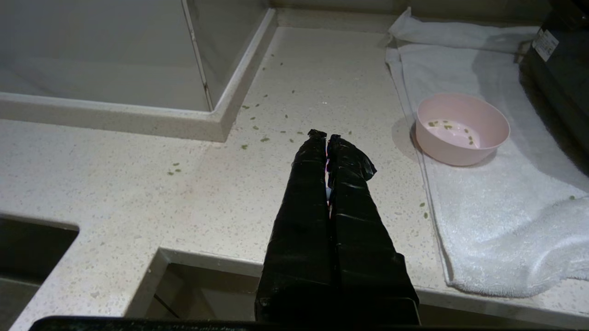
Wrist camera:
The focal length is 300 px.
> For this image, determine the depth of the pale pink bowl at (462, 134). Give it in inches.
17.7 inches
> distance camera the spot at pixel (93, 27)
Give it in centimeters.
35.4 centimeters
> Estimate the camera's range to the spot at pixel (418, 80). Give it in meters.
0.550 meters
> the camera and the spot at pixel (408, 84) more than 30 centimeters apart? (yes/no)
yes
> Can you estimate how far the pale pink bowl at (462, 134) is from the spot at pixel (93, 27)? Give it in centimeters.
51.5 centimeters
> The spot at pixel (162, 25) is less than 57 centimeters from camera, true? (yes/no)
yes
